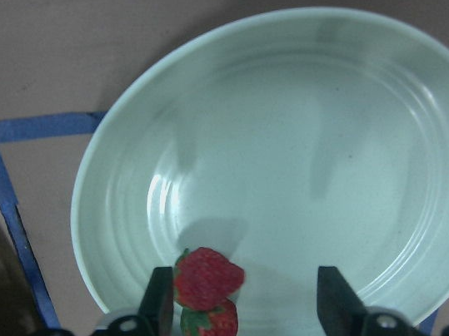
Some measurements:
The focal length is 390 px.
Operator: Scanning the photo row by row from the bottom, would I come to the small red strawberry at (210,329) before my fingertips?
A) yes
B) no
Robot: A) yes
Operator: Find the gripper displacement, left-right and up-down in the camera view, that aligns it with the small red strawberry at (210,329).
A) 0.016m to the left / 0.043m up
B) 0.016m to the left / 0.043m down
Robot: B) 0.016m to the left / 0.043m down
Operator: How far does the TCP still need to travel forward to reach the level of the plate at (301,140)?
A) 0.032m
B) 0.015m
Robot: A) 0.032m
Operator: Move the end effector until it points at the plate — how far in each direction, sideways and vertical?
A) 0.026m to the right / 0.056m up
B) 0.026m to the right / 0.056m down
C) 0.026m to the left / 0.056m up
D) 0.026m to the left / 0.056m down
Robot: A) 0.026m to the right / 0.056m up
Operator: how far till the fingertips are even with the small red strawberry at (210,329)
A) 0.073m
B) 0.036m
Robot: B) 0.036m
